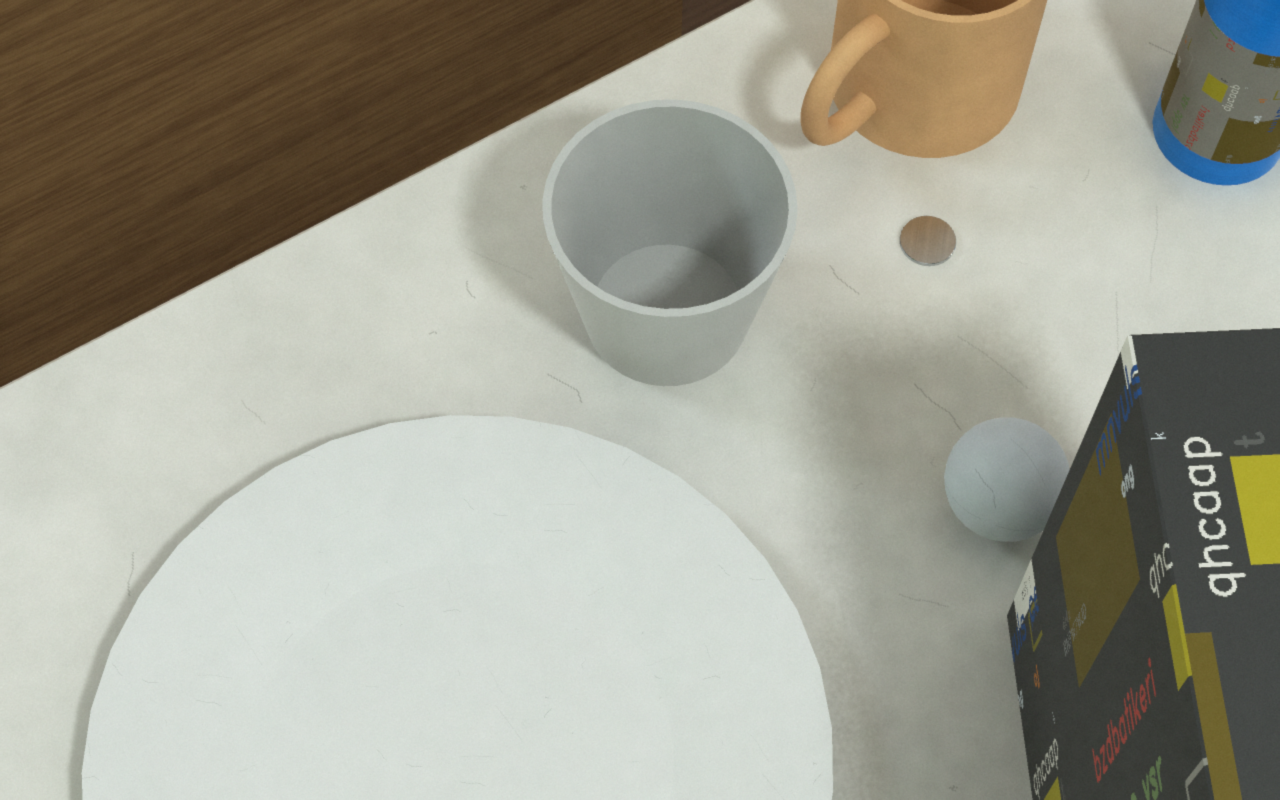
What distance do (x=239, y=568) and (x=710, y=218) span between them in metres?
0.210

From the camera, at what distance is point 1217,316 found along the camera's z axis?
795mm

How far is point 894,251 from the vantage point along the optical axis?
0.807m

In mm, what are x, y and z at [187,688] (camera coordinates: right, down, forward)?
(-151, 96, 717)

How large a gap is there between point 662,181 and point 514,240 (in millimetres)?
67

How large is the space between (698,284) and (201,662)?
226mm

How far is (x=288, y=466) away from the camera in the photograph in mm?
749

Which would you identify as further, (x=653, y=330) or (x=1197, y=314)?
(x=1197, y=314)

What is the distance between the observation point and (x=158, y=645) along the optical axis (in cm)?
72.1

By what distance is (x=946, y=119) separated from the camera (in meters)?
0.803

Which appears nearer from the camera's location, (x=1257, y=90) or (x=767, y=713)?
(x=767, y=713)

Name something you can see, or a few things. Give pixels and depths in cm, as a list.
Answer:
- mug (922, 73): 77.8 cm
- coin (927, 240): 80.7 cm

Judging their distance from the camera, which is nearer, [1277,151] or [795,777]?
[795,777]

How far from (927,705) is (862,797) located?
4.0 centimetres

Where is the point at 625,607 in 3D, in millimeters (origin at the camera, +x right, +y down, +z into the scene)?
(-5, 71, 736)

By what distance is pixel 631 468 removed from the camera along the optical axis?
75.0 centimetres

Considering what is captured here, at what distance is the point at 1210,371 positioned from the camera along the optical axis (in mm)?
555

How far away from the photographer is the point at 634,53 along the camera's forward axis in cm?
153.3
